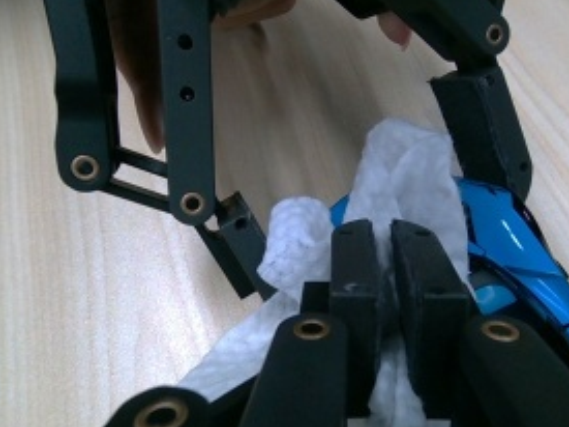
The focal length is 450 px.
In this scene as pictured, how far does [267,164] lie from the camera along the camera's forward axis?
16.0cm

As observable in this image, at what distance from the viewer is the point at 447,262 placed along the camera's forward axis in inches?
2.75

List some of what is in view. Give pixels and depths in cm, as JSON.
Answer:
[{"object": "white wipe", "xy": [414, 171], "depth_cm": 9.8}]

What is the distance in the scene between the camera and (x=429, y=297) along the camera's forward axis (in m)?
0.06

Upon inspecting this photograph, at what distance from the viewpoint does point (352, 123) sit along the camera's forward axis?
0.540ft

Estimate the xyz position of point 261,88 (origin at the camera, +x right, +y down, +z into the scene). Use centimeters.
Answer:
(-0.8, -4.8, 17.6)

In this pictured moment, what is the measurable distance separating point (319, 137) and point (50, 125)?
0.10 meters

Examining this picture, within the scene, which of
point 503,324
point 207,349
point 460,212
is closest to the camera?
point 503,324

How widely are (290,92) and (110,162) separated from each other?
0.09m

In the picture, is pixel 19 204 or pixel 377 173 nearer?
pixel 377 173

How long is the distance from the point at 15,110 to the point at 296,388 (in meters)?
0.17

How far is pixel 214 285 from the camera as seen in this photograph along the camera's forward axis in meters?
0.14

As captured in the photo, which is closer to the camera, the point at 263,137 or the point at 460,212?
the point at 460,212

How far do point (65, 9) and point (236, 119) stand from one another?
8.7 centimetres

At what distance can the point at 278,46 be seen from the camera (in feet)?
0.61

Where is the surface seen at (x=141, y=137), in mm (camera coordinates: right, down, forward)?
(-51, -27, 169)

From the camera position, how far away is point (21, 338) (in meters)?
0.14

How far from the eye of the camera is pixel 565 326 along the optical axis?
0.10 meters
